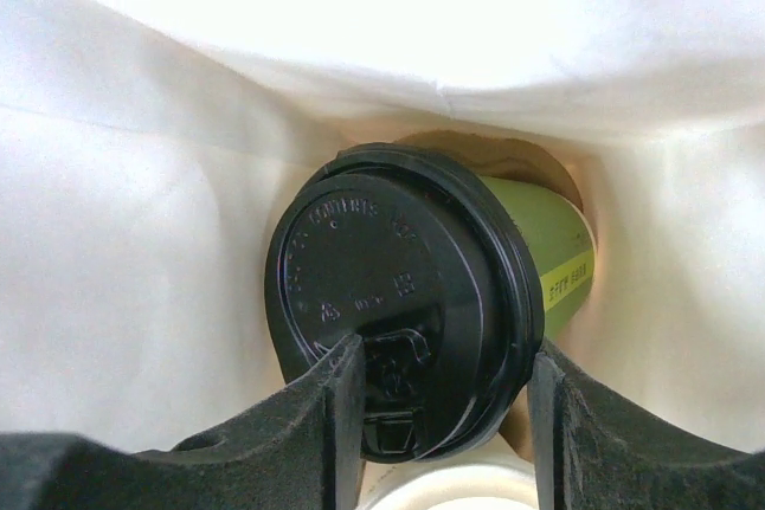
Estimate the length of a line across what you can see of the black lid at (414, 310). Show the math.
Physical span ~ 8.4 cm
Edges: (298, 192), (508, 406)
Span in the image = sqrt((508 - 298)**2 + (406 - 192)**2) = 300 px
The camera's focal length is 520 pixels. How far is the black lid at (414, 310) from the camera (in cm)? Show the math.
Distance = focal length * physical span / span in the image = 520 * 8.4 / 300 = 14.6 cm
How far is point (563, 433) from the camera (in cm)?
9.6
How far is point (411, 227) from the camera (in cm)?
13.2
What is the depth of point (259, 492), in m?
0.062
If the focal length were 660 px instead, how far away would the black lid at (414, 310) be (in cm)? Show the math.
Distance = focal length * physical span / span in the image = 660 * 8.4 / 300 = 18.5 cm
